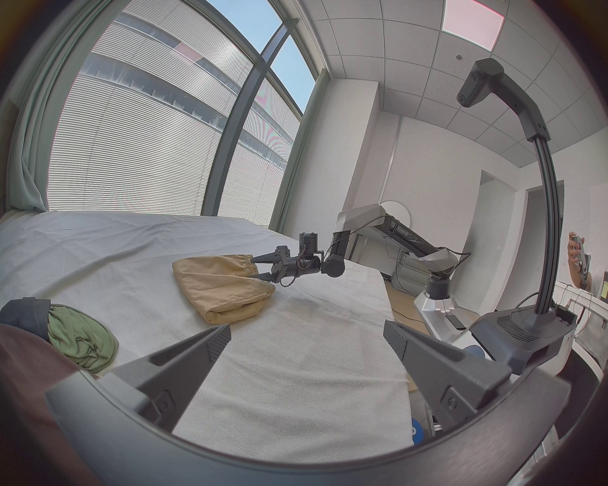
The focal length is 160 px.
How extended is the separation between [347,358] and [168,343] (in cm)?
35.0

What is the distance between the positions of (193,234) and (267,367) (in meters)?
0.745

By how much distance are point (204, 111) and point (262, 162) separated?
2.864ft

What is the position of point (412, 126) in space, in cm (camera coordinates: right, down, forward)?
(193.1, -208.5, 219.6)

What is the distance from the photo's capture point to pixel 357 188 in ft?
8.199

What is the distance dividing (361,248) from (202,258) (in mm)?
2543

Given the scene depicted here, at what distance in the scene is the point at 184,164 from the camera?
1.050 metres

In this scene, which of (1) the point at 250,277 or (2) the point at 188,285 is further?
(1) the point at 250,277

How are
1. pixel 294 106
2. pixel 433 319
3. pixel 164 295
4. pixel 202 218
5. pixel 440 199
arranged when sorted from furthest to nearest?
pixel 440 199 > pixel 294 106 > pixel 202 218 > pixel 433 319 > pixel 164 295

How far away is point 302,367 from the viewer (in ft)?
0.848

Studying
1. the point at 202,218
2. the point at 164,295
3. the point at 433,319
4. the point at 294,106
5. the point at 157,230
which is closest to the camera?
the point at 164,295

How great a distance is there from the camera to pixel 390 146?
2.372 metres

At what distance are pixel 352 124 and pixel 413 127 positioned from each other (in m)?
1.382

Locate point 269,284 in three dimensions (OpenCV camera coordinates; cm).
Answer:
(-9.6, 11.7, 44.8)

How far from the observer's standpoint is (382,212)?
1.379 ft

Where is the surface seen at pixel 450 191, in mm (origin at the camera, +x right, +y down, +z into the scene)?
(2469, -870, 2108)

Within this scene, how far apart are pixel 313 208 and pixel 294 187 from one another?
15.84 inches

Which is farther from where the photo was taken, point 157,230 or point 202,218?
point 202,218

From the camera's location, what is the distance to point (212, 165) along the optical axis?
1311mm

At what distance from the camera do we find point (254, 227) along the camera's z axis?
4.605ft

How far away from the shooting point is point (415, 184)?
2.310 meters

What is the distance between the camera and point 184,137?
95.0 cm
